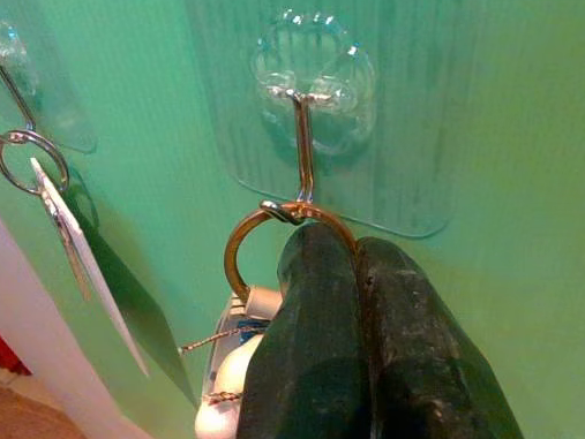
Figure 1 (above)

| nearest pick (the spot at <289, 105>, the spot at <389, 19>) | spot at <389, 19> |
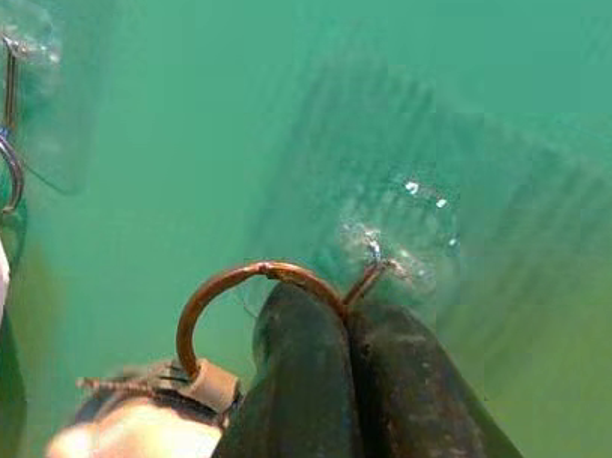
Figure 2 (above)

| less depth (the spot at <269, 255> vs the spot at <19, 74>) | spot at <269, 255> |
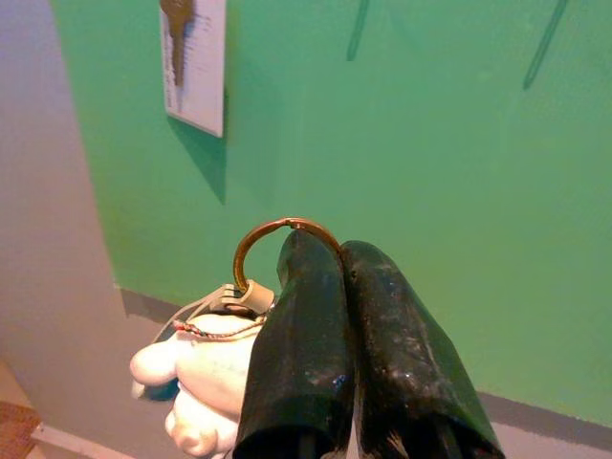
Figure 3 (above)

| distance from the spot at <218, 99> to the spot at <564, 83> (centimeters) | 19.4 |
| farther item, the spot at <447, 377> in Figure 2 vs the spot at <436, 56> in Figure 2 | spot at <436, 56> in Figure 2 |
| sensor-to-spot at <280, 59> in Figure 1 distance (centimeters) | 9.7 |
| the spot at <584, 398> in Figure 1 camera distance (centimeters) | 10.0 |
